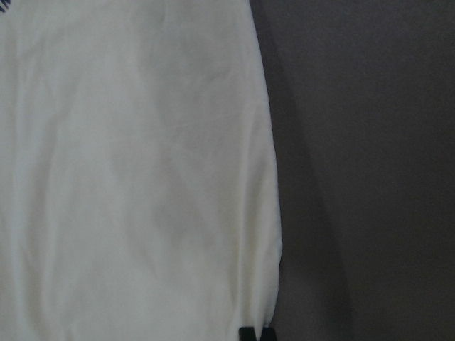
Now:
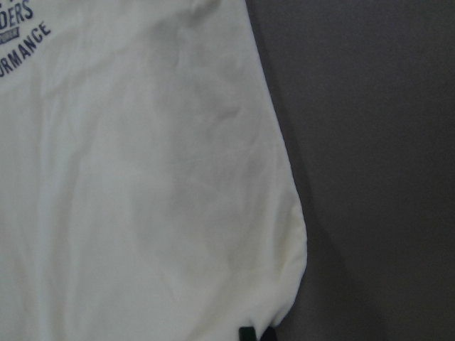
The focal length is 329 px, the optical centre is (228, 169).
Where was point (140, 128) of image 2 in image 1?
[122, 90]
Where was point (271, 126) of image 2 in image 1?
[264, 85]
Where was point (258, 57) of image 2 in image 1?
[250, 9]
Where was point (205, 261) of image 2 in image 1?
[190, 234]
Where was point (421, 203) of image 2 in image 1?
[426, 168]
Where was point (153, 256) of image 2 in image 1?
[135, 229]
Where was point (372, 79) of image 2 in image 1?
[374, 32]
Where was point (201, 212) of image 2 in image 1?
[187, 181]
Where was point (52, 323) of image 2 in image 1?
[28, 303]
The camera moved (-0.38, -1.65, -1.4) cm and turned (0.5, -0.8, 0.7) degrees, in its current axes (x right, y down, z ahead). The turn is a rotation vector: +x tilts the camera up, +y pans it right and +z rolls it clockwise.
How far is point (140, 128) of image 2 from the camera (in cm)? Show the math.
Same point in image 1: (122, 90)
Lens distortion: small
Corrected for the turn = (122, 90) rotated by (-0.5, 0.8, -0.7) degrees = (126, 95)
Disparity in y = 95 - 128 = -33 px
Pixels from centre = 95 - 169 = -74 px
Depth = (focal length · move down - pixels from centre · move ahead) / disparity = (329 · (-1.65) - (-74) · (-1.4)) / (-33) = (-542.85 - 103.6) / (-33) = -646.45 / (-33) = 19.6 cm
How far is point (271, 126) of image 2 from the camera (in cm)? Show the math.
Same point in image 1: (264, 85)
Lens distortion: small
Corrected for the turn = (264, 85) rotated by (-0.5, 0.8, -0.7) degrees = (268, 87)
Disparity in y = 87 - 126 = -39 px
Pixels from centre = 87 - 169 = -82 px
Depth = (focal length · move down - pixels from centre · move ahead) / disparity = (329 · (-1.65) - (-82) · (-1.4)) / (-39) = (-542.85 - 114.8) / (-39) = -657.65 / (-39) = 16.9 cm
